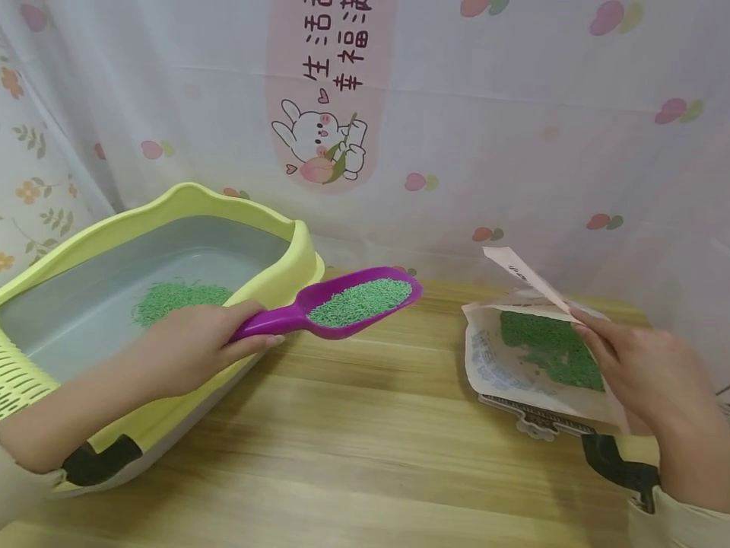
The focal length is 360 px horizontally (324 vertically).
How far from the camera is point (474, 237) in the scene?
2.089 feet

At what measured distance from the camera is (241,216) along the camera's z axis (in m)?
0.593

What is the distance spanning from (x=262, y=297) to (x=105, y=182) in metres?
0.438

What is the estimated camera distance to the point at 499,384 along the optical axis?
20.25 inches

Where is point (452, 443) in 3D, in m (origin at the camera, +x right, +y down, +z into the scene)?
(0.109, 0.236, 0.460)

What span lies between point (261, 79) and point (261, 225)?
24.1 centimetres

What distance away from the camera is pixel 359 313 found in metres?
0.381

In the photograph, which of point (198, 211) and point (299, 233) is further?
point (198, 211)

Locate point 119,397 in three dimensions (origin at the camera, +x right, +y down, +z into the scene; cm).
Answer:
(-17.2, 9.6, 23.6)

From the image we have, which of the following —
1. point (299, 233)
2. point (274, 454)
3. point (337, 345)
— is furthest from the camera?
point (337, 345)

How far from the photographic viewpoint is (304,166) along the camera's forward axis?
56.1 cm

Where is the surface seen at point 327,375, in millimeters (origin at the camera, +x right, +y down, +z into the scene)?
(-55, 162, 510)

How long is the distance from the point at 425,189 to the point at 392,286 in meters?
0.241

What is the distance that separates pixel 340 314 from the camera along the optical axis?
0.386 m

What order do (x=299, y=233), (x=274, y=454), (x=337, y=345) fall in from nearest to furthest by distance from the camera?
(x=274, y=454) < (x=299, y=233) < (x=337, y=345)

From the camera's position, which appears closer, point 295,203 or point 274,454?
point 274,454

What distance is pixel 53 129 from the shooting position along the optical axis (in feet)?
1.619

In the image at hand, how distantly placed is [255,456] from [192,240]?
1.302 ft

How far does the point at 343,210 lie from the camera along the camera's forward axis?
61.4 cm

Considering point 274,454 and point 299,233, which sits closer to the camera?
point 274,454

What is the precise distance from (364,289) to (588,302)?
47.4cm

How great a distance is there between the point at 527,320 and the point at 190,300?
56.0cm

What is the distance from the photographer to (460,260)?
680 mm
